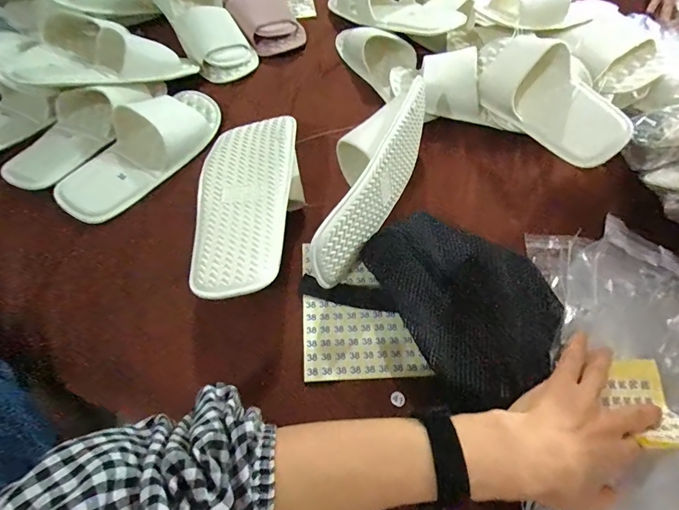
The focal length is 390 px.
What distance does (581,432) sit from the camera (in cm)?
27.5

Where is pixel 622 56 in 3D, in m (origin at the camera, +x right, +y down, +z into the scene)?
(0.377, -0.264, 0.517)

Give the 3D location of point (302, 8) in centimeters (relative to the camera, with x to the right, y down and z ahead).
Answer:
(-6.8, -45.8, 72.3)

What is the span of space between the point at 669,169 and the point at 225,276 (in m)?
0.515

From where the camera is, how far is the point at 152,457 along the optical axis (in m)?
0.220

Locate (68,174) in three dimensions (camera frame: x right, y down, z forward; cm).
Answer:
(-31.9, -9.4, 45.7)

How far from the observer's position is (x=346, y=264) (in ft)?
1.366

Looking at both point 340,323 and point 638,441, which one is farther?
point 340,323

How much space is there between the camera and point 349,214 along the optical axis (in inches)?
15.16

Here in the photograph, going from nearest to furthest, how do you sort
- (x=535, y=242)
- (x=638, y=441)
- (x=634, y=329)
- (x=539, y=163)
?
1. (x=638, y=441)
2. (x=634, y=329)
3. (x=535, y=242)
4. (x=539, y=163)

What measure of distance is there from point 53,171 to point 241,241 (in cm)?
25.8

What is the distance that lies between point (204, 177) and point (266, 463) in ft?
1.050

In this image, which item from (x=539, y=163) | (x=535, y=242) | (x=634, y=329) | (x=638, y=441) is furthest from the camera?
(x=539, y=163)

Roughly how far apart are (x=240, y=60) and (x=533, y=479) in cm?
63.9

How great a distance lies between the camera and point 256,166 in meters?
0.452

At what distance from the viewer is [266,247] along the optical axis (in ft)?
1.246

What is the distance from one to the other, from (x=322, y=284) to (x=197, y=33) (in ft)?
1.571

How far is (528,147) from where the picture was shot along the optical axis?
0.527 meters

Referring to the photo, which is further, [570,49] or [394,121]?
[570,49]

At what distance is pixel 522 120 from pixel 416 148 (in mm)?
145

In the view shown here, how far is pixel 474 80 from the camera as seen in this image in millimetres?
526

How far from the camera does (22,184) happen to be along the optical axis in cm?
44.8
